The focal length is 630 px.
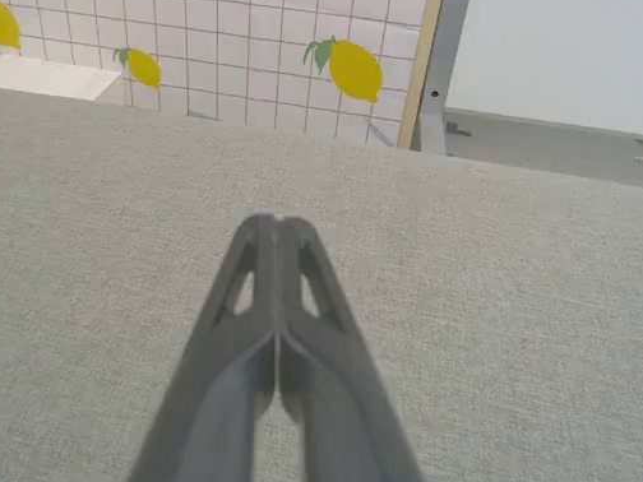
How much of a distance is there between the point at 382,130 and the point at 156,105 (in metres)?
0.36

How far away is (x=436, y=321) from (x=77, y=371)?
167 millimetres

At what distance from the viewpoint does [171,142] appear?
0.42 m

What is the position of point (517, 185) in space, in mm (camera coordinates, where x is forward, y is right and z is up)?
(432, 130, 38)

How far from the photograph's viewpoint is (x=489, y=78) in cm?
109.2

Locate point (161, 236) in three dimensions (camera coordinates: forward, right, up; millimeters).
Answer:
(337, -86, 2)

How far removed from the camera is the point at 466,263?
0.35 meters

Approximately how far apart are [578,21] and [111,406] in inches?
39.04

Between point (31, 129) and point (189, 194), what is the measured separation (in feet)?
0.45

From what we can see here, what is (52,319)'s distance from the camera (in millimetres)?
284

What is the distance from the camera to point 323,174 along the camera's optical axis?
414 mm

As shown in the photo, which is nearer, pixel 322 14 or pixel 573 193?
pixel 573 193

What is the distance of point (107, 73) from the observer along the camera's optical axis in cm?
96.3

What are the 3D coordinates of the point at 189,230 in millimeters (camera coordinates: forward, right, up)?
(345, -72, 6)

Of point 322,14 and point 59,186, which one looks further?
point 322,14

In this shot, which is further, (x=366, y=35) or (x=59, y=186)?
(x=366, y=35)

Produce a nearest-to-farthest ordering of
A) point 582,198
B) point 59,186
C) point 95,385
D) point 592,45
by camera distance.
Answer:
point 95,385 → point 59,186 → point 582,198 → point 592,45

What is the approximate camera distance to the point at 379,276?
336mm

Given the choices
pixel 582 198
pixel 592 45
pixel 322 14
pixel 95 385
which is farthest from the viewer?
pixel 592 45

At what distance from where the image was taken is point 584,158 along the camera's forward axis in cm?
115.6

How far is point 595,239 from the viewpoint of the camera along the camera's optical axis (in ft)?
1.29

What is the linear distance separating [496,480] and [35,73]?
0.93 meters

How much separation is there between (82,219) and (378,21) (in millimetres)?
637
